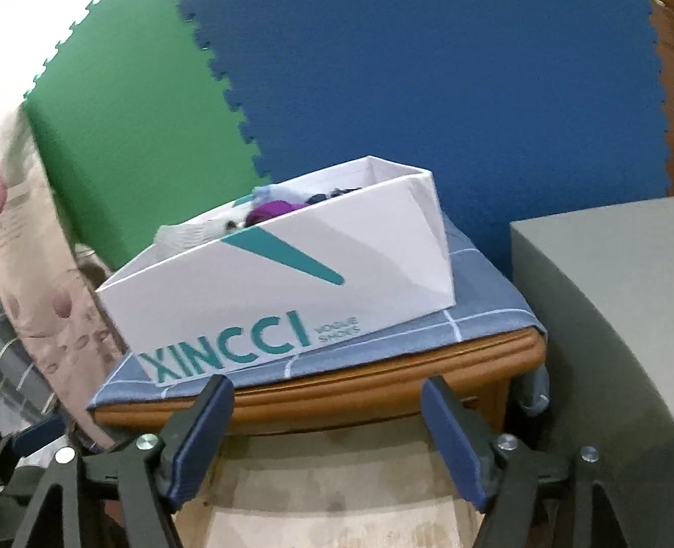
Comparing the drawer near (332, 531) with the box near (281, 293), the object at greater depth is the drawer.
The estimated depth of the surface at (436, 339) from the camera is twenty-one centimetres.
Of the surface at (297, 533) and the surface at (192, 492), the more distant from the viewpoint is the surface at (297, 533).
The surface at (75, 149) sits fifty-six centimetres from the camera.
